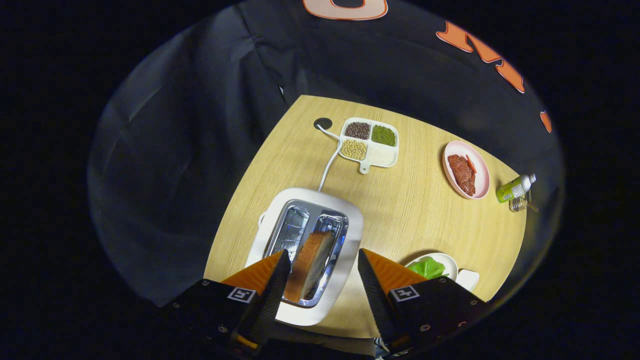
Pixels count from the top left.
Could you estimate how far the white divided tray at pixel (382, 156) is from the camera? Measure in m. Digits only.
0.404
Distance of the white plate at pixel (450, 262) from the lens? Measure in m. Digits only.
0.261
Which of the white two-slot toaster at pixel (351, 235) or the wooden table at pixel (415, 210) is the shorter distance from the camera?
white two-slot toaster
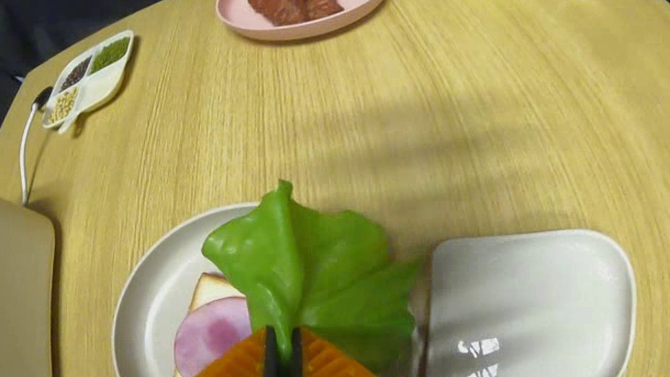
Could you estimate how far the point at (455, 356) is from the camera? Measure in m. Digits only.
0.181
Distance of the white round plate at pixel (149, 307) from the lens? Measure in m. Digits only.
0.221
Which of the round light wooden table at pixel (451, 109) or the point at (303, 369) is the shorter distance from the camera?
point at (303, 369)
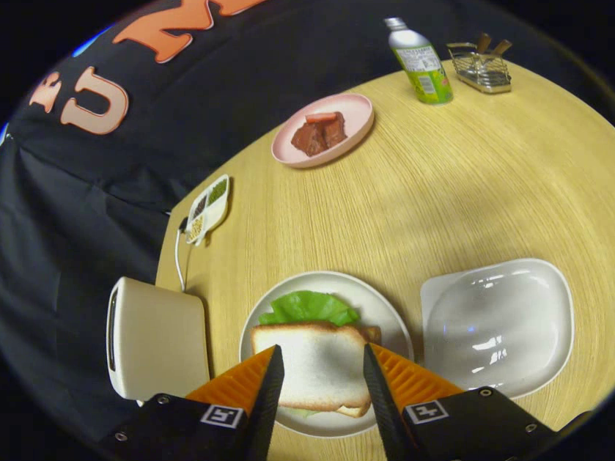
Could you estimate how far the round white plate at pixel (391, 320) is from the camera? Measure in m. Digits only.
0.185
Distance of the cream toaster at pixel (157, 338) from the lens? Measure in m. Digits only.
0.259
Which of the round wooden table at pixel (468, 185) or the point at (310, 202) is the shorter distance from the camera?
round wooden table at pixel (468, 185)
